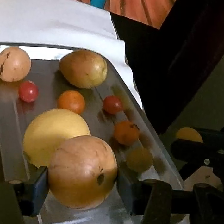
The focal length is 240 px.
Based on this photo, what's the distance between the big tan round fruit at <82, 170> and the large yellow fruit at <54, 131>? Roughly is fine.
Roughly 7 cm.
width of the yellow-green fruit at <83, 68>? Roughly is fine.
Roughly 7 cm.
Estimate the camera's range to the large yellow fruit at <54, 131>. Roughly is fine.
Roughly 19 cm.
